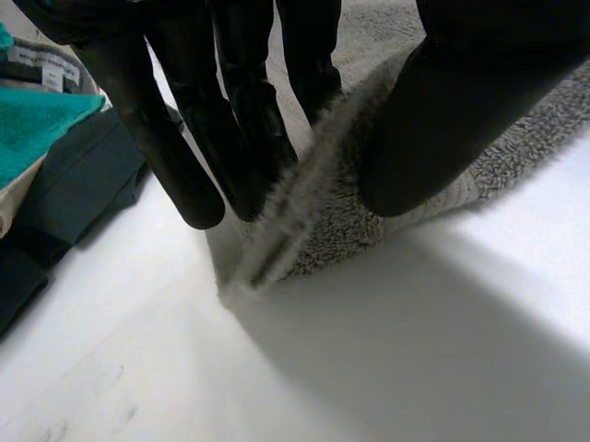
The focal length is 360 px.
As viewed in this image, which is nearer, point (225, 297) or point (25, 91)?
point (225, 297)

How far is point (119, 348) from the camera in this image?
17.6 cm

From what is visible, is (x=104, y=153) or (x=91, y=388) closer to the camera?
(x=91, y=388)

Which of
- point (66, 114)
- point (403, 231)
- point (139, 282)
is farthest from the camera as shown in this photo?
point (66, 114)

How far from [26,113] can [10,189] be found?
0.109m

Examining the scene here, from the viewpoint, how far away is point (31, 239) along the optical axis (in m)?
0.242

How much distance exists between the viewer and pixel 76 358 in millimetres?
184

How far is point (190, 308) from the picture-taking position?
17.3 centimetres

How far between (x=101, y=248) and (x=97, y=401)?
10.0 cm

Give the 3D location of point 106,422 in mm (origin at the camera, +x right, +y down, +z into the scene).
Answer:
(-82, 86, 154)

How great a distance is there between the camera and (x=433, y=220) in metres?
0.144

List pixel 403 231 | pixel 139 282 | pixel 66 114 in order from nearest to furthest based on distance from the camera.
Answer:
1. pixel 403 231
2. pixel 139 282
3. pixel 66 114

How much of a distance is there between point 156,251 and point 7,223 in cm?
8.6

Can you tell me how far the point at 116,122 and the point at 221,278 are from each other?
16.4 cm

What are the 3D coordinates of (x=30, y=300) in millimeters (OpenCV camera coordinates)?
(-164, 48, 222)

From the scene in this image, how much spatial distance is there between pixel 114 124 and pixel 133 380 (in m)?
0.184

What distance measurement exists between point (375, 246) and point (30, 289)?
0.728 ft

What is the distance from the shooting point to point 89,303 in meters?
0.204

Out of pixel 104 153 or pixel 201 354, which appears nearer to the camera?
pixel 201 354

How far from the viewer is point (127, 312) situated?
18.9 centimetres

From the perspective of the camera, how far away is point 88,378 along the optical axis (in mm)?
172

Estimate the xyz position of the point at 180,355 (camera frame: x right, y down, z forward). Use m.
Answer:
(-0.051, 0.058, 0.159)

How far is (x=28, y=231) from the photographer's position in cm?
23.8
